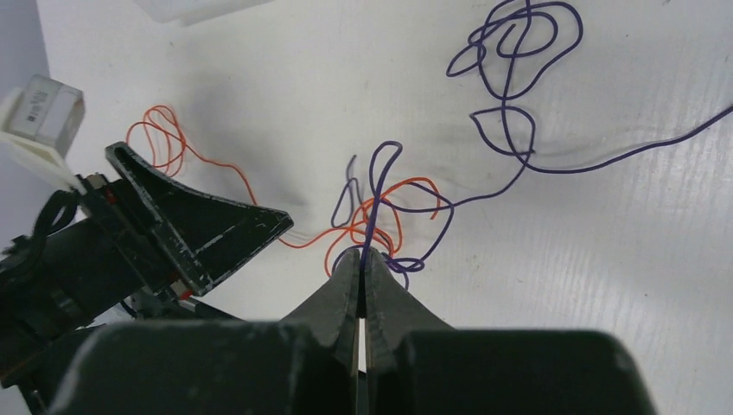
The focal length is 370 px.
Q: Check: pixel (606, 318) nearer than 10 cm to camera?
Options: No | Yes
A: No
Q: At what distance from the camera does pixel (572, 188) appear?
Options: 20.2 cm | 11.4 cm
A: 20.2 cm
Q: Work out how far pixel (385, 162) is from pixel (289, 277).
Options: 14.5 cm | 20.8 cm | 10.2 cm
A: 14.5 cm
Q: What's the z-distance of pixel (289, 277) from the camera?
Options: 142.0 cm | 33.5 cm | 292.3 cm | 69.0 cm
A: 33.5 cm
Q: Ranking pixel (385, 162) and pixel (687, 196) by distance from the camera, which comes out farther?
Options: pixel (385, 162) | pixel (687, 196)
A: pixel (385, 162)
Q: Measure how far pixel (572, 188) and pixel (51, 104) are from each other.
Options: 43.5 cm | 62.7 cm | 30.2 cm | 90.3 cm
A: 30.2 cm
